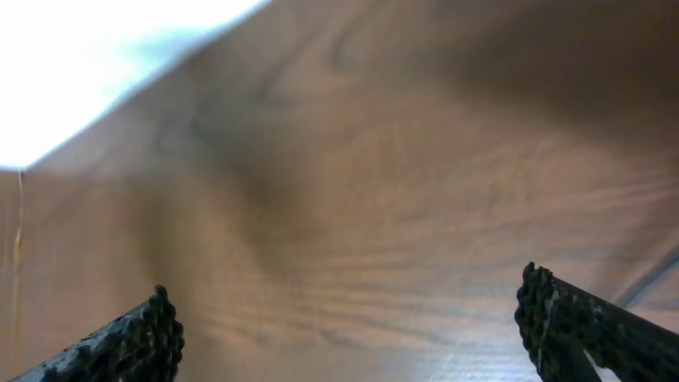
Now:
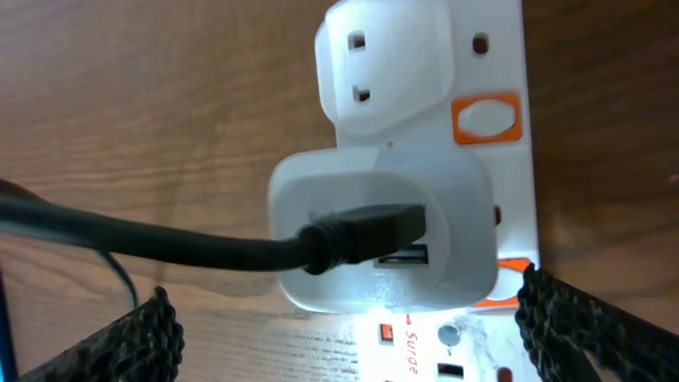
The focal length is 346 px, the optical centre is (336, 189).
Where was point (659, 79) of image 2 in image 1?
out of view
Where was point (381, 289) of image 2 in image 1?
out of view
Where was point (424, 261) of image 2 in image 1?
out of view
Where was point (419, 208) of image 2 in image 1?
out of view
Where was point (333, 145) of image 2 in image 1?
out of view
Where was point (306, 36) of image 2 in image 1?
out of view
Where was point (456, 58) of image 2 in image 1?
out of view
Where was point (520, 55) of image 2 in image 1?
out of view
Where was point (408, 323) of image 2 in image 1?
out of view
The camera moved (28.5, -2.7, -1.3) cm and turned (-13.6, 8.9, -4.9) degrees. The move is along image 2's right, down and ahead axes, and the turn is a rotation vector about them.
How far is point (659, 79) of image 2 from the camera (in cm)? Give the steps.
Match in image 1: out of view, so can't triangulate
Estimated depth ≈ 11.0 cm
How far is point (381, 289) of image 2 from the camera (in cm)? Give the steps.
Match in image 1: out of view, so can't triangulate
Estimated depth ≈ 9.2 cm
